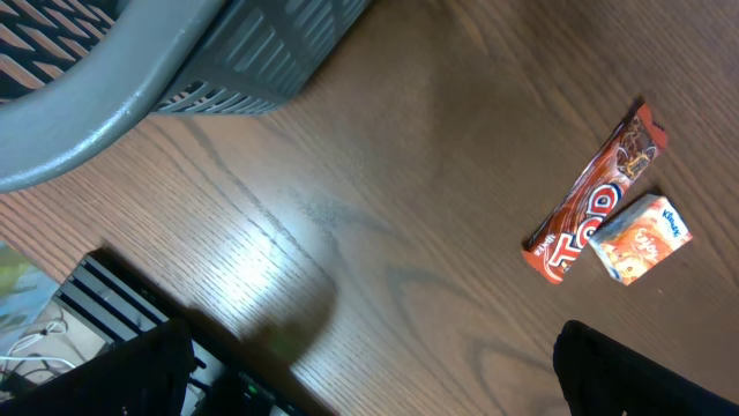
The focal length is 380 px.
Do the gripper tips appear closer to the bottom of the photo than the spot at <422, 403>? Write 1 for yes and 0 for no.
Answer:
0
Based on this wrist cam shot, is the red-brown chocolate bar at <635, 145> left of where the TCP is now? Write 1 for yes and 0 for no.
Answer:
0
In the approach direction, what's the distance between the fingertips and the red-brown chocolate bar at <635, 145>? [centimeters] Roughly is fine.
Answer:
26 cm
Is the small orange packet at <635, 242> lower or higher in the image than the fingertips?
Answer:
Higher
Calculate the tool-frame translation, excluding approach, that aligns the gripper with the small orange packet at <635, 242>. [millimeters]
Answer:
Right by 237 mm, down by 102 mm
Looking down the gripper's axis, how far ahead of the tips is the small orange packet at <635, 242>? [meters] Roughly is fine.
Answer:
0.22 m
